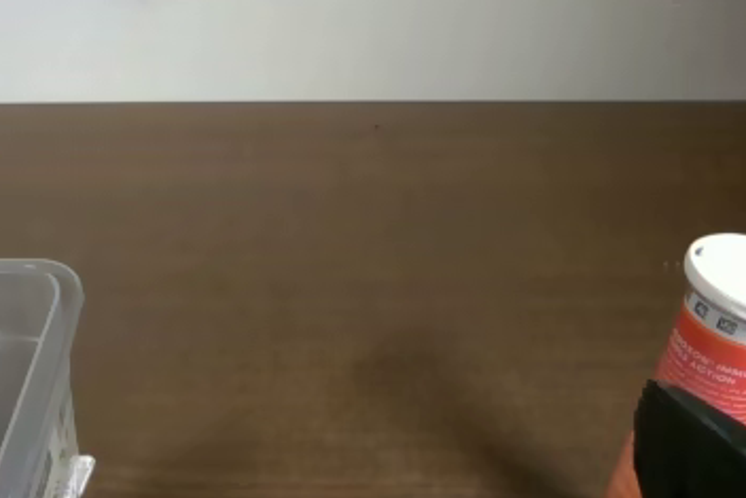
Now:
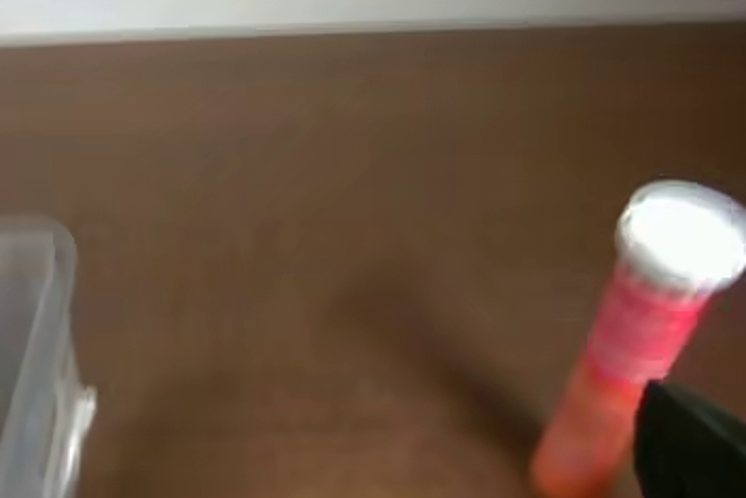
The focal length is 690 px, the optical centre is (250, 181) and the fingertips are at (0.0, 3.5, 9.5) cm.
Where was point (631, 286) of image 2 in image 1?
[704, 326]
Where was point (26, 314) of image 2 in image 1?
[24, 361]
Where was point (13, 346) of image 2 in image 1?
[7, 391]
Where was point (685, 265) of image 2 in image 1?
out of view
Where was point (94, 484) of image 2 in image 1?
out of view
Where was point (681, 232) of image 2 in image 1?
out of view
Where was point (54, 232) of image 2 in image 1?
[58, 272]
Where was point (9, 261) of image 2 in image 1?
[9, 301]
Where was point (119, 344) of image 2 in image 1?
[122, 406]
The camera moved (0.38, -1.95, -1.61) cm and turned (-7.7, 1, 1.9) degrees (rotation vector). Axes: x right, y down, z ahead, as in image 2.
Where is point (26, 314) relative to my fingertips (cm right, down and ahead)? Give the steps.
Match in image 1: (24, 361)
Lens distortion: small
Corrected for the turn = (24, 361) rotated by (7.7, -1, -1.9) degrees = (21, 273)
Parallax in y = 273 − 314 = -41 px
Pixels from centre = 273 − 181 = 92 px
Depth = (focal length × move down − pixels from centre × move ahead) / parallax = (690 × (-1.95) − 92 × (-1.61)) / (-41) = (-1345.5 − (-148.12)) / (-41) = -1197.38 / (-41) = 29.2 cm
Right of the camera = (x − centre x) × depth / focal length = (26 − 250) × 29.2 / 690 = -9.5 cm
Down from the camera = (y − centre y) × depth / focal length = (314 − 181) × 29.2 / 690 = 5.6 cm
From the fingertips = (right, down, depth) − fingertips = (-9.5, 5.6, 29.2) − (0.0, 3.5, 9.5) = (-9.5, 2.1, 19.7) cm
Would the fingertips close on that exact spot? no
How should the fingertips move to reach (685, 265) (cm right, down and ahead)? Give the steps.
Match in image 1: out of view, so can't triangulate
Estimated depth ≈ 18.6 cm
Right of the camera ≈ 11.9 cm
Down from the camera ≈ 2.3 cm
From the fingertips = (right, down, depth) − fingertips = (11.9, 2.3, 18.6) − (0.0, 3.5, 9.5) = (11.9, -1.2, 9.1) cm
Would the fingertips close on that exact spot? no
